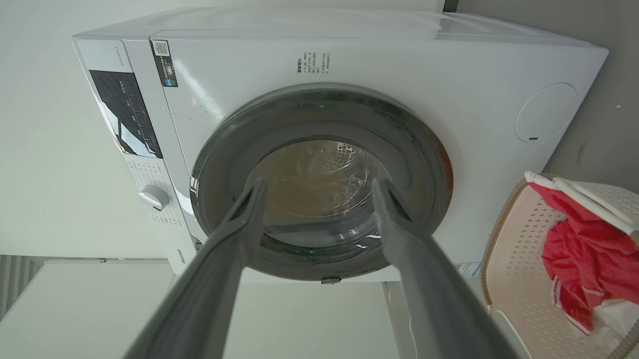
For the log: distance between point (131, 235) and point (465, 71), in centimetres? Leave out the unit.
180.7

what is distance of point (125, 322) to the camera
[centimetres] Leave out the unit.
123.8

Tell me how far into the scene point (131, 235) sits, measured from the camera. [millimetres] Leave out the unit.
1537

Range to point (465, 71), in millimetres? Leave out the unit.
402

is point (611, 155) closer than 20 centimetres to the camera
no

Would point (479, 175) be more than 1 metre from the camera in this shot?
no

